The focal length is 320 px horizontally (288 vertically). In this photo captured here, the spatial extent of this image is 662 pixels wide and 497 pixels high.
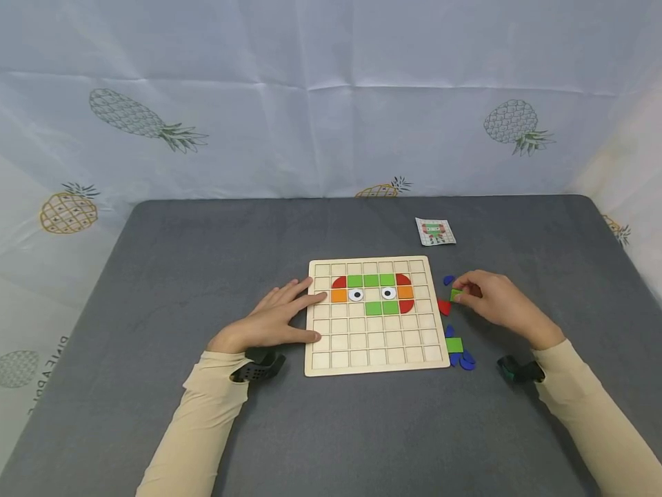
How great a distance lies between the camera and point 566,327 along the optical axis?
49.6 centimetres

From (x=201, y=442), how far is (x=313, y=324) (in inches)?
8.44

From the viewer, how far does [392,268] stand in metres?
0.583

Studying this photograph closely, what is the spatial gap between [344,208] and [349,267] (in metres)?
0.162

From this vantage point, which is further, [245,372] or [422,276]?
[422,276]

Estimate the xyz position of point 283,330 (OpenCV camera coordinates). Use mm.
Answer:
(-67, 131, 470)

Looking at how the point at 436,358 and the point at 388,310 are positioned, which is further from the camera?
the point at 388,310

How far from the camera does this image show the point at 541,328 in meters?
0.385

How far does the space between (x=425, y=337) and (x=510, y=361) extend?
130 millimetres

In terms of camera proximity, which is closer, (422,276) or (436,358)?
(436,358)

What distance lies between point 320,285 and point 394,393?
22.9 cm

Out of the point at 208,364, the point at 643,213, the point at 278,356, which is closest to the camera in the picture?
the point at 208,364

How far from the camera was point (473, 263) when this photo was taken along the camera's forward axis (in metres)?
0.578

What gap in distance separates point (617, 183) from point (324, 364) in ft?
2.298

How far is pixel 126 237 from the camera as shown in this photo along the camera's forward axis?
667mm

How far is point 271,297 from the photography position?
1.782 ft

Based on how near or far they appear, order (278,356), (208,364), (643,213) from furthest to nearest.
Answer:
1. (643,213)
2. (278,356)
3. (208,364)

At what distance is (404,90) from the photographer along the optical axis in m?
0.484

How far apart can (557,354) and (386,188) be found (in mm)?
456

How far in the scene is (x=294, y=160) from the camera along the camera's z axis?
60.0 centimetres

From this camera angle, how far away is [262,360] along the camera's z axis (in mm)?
462

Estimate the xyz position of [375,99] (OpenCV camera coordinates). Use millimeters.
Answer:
(71, -262, 499)

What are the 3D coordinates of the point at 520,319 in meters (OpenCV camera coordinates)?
(0.255, 0.108, 0.399)
